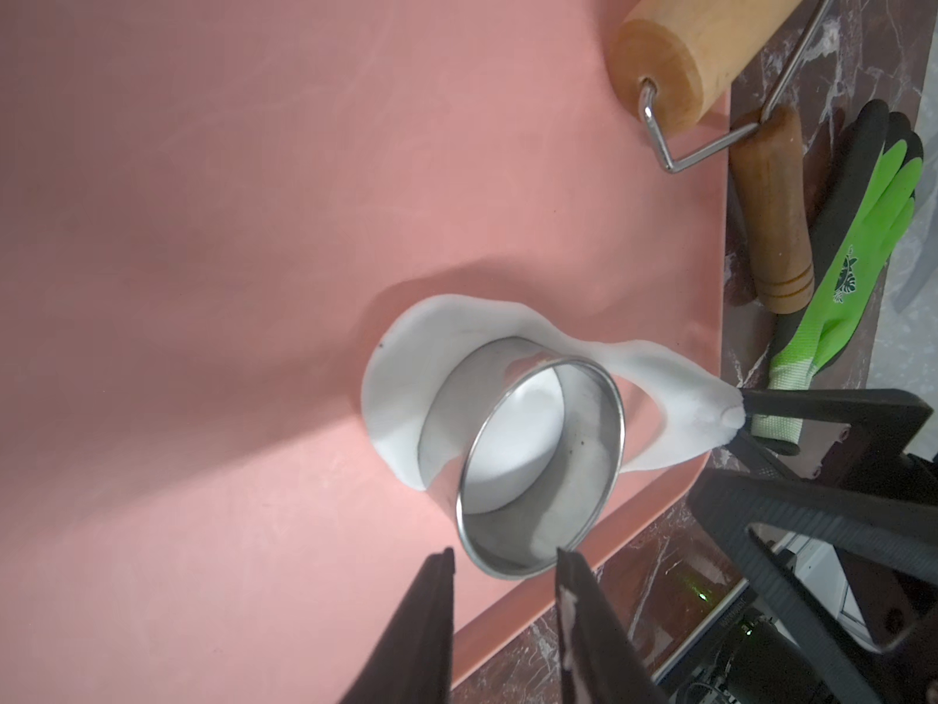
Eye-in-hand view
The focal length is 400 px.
Input: Gripper-frame vertical error to the green glove? Use centimetres.
Output: 3.9 up
Input: How far laterally do the gripper fingers have to travel to be aligned with the green glove? Use centimetres.
Output: 25.3 to the right
Input: Please estimate how far the green glove lies ahead of the gripper tips along its pointing axis. Use centimetres. Digits only.
Output: 22.2
